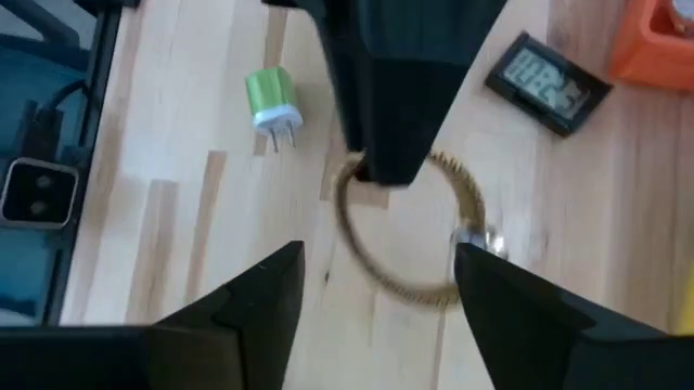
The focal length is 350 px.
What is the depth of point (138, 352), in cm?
3.6
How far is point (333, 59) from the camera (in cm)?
11.0
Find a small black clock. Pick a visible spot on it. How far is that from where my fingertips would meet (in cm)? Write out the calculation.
Where the fingertips would meet: at (382, 256), depth ≈ 10.9 cm
Small black clock: at (540, 81), depth ≈ 21.0 cm
Ahead = object depth − fingertip depth = 21.0 − 10.9 = 10.1 cm
Right of the fingertips ≈ 10.5 cm
Down from the fingertips ≈ -8.7 cm
Straight-line distance = √(ahead² + right² + down²) = √(10.1² + 10.5² + (-8.7)²) = 17.0 cm
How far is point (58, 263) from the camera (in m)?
0.265
